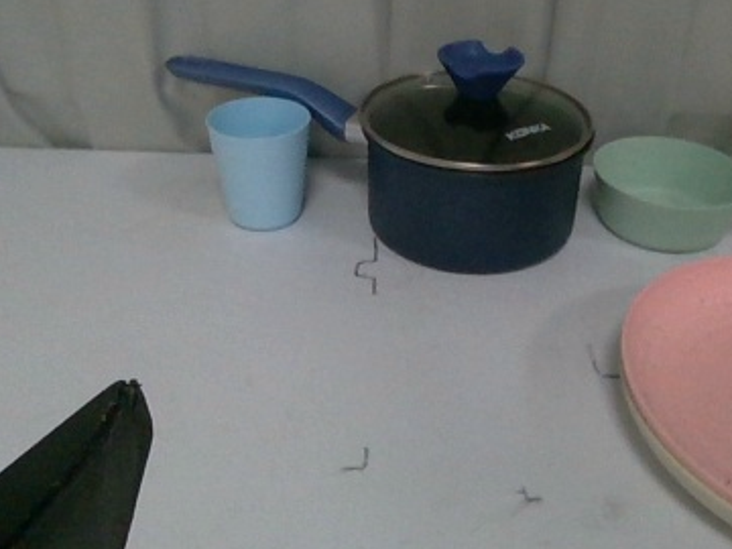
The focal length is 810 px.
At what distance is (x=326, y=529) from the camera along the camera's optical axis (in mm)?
406

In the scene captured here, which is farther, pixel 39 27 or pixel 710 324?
pixel 39 27

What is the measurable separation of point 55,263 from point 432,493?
33.0 cm

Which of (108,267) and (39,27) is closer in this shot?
(108,267)

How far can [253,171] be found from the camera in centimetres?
58.7

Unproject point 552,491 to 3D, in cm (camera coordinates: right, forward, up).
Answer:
(9.6, 42.1, -11.1)

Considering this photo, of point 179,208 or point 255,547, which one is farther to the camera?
point 179,208

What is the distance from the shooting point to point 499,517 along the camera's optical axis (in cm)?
40.9

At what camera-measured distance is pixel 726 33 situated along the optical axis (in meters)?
0.619

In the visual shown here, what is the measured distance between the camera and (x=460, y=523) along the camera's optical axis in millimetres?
407

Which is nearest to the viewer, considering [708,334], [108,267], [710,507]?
[710,507]

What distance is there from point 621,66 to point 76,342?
45.1 centimetres

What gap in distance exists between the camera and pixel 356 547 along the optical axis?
15.63 inches

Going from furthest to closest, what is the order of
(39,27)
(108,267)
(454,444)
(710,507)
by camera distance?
(39,27), (108,267), (454,444), (710,507)

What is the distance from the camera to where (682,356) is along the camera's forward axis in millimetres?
488

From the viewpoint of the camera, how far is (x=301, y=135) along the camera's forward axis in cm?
59.5

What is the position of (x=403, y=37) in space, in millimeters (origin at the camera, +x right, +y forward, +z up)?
(29, 624, 185)

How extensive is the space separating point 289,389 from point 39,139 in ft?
1.281

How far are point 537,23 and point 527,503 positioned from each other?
1.198 feet

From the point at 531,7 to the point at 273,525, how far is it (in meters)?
0.414

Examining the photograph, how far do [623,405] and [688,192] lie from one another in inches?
10.24

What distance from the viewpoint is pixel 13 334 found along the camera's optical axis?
1.739 feet

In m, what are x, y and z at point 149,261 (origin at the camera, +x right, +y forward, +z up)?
(-0.156, 0.592, 0.010)
